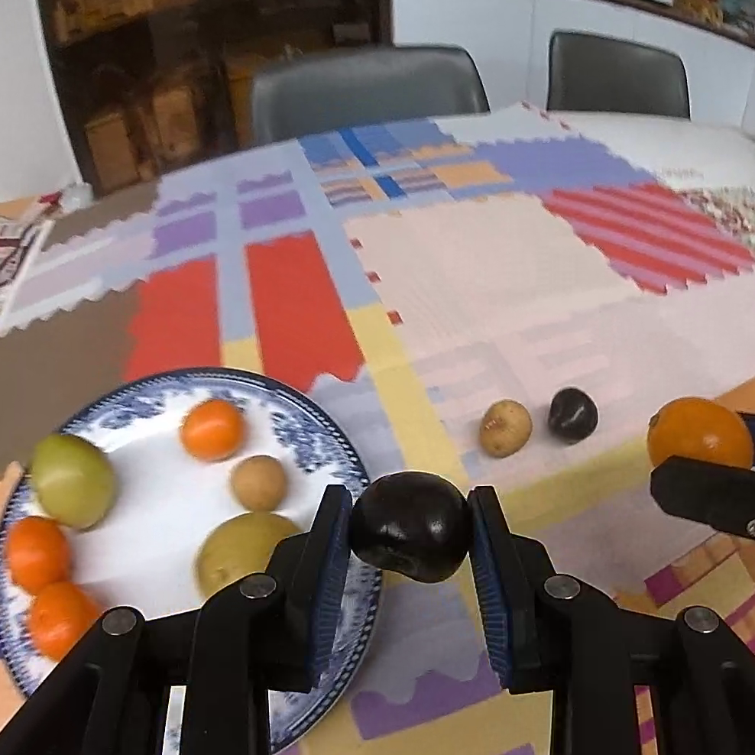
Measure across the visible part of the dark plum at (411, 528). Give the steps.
True size: about 2.6 cm
Edges: (396, 573), (430, 474)
Size in the image = sqrt((430 - 396)^2 + (573 - 474)^2) = 105 px
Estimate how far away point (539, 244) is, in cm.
36.9
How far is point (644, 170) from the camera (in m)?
0.50
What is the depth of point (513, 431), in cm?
22.1
